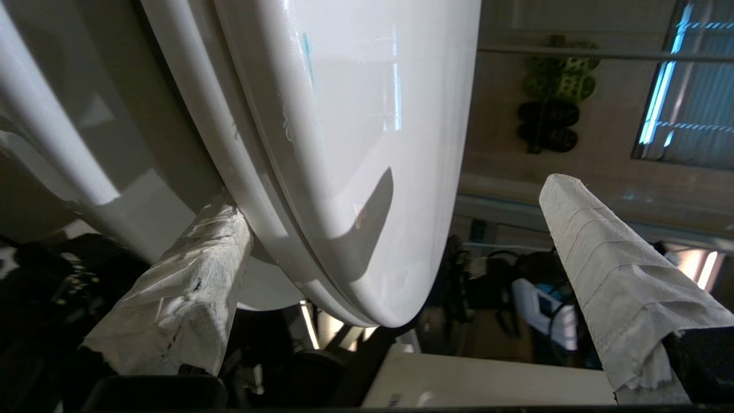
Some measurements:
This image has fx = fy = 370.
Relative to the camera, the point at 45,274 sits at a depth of 37.7 cm.
